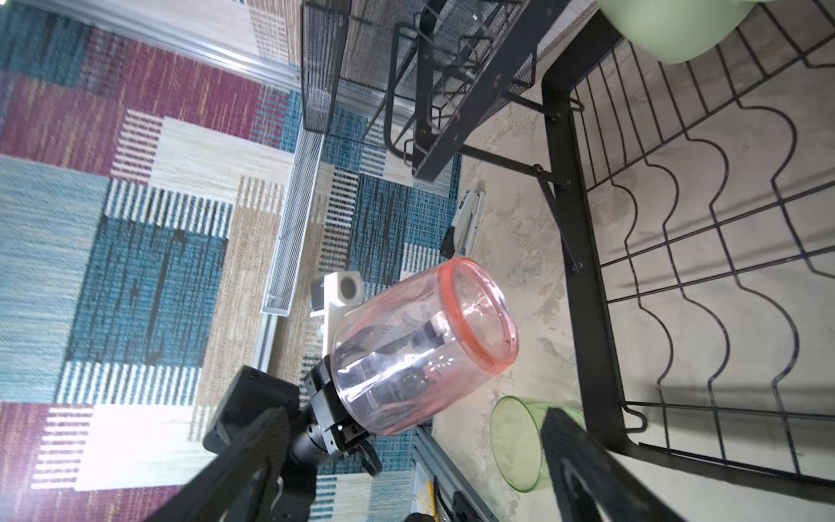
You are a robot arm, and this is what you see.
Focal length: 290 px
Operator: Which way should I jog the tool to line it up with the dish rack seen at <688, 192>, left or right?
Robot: Right
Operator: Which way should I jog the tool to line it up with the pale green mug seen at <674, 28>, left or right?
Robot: Right
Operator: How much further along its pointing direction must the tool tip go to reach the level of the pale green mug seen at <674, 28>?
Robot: Approx. 24.3 cm
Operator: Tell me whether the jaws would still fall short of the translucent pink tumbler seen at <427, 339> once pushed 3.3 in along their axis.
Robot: No
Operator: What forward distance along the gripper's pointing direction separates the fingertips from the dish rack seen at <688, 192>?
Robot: Approx. 20.5 cm
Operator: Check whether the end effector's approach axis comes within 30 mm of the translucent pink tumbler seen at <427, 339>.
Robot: Yes
